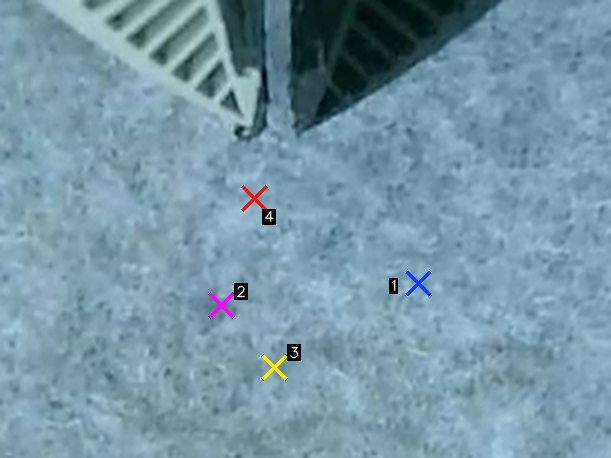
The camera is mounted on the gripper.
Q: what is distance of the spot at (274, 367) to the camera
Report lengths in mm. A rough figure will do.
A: The spot at (274, 367) is at a depth of 136 mm.
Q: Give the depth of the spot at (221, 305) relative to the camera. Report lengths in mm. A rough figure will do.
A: The spot at (221, 305) appears at a camera distance of 135 mm.
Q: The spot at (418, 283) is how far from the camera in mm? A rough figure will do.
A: The spot at (418, 283) sits 138 mm from the camera.
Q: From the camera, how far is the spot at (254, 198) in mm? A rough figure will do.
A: The spot at (254, 198) has a depth from the camera of 135 mm.
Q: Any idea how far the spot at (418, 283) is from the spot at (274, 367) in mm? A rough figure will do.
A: The vector from the spot at (418, 283) to the spot at (274, 367) has a length of 23 mm.
